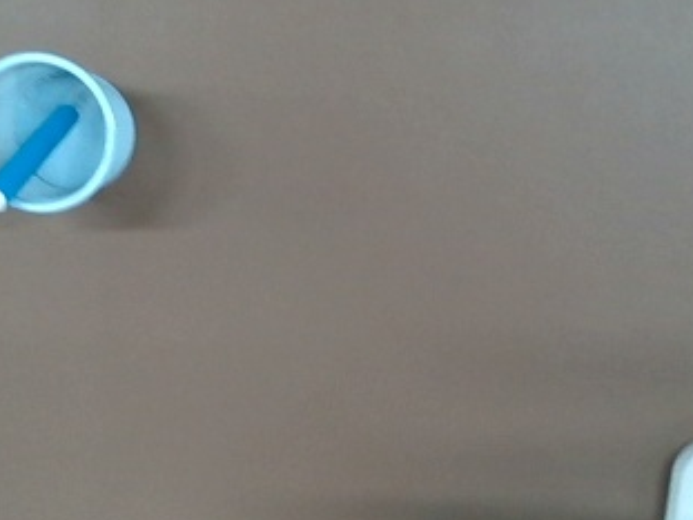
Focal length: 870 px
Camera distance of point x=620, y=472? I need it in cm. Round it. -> 66 cm
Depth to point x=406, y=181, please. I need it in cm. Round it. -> 61 cm
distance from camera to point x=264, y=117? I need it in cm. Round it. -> 60 cm
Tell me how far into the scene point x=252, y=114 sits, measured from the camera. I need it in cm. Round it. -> 60 cm
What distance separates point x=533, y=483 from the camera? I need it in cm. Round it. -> 66 cm
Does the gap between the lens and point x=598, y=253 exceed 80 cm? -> no
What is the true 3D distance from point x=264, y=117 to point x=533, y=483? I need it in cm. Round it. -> 34 cm
